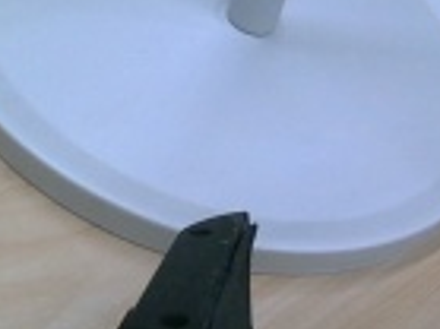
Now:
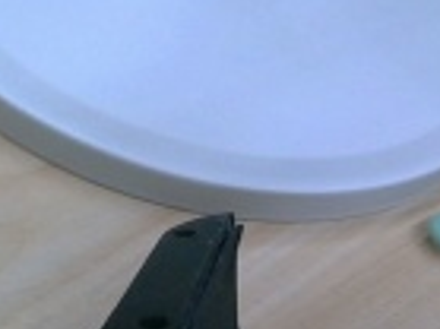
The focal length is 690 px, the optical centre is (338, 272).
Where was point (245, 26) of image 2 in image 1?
[257, 104]
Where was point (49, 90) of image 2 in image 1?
[94, 163]
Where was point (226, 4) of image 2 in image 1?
[240, 85]
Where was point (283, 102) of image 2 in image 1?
[290, 171]
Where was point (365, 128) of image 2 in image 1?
[360, 193]
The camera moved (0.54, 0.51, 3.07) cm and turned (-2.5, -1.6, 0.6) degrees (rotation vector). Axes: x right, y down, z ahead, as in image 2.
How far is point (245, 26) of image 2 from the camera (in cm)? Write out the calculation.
Match in image 1: (257, 104)
Lens distortion: small
Corrected for the turn = (257, 104) rotated by (2.5, 1.6, -0.6) degrees = (274, 73)
Parallax in y = 73 - 26 = 47 px
Pixels from centre = 73 - 272 = -199 px
Depth = (focal length * move down - pixels from centre * move ahead) / parallax = (690 * 0.51 - (-199) * 3.07) / 47 = (351.9 - (-610.93)) / 47 = 962.83 / 47 = 20.5 cm
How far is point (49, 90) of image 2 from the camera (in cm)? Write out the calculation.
Match in image 1: (94, 163)
Lens distortion: small
Corrected for the turn = (94, 163) rotated by (2.5, 1.6, -0.6) degrees = (112, 136)
Parallax in x = 112 - 49 = 63 px
Pixels from centre = 112 - 338 = -226 px
Depth = (focal length * move right - pixels from centre * move ahead) / parallax = (690 * 0.54 - (-226) * 3.07) / 63 = (372.6 - (-693.82)) / 63 = 1066.42 / 63 = 16.9 cm
